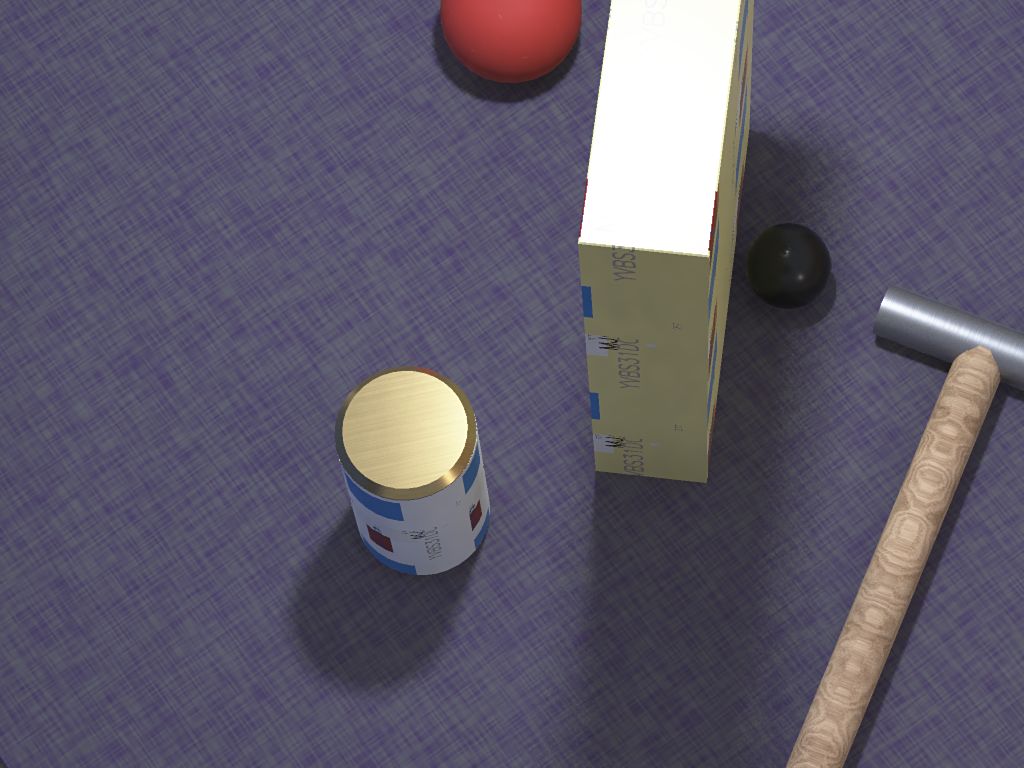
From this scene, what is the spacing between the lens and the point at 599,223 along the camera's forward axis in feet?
4.82

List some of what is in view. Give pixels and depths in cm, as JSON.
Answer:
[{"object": "box", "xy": [663, 229], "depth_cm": 146.7}]

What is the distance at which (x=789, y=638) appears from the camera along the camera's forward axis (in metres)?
1.70

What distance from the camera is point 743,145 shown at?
1.74 metres

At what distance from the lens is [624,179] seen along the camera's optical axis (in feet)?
4.84

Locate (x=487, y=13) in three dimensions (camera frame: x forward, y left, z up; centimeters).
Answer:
(175.7, 1.2, 18.6)

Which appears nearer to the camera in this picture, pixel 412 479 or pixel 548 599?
pixel 412 479

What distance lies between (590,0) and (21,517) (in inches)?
15.73

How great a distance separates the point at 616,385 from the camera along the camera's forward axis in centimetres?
161.8

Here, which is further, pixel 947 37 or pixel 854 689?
pixel 947 37

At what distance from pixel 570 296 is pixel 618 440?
11.0 cm

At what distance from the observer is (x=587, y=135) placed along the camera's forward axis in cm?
180.0

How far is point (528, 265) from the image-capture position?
5.826 feet

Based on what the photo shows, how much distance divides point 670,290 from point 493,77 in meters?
0.31

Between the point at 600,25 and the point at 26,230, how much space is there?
31.5cm

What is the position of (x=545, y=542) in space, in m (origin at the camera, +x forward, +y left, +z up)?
(1.722, -0.016, -0.078)

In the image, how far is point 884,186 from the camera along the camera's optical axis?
1782 mm

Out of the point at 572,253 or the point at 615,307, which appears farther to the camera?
the point at 572,253
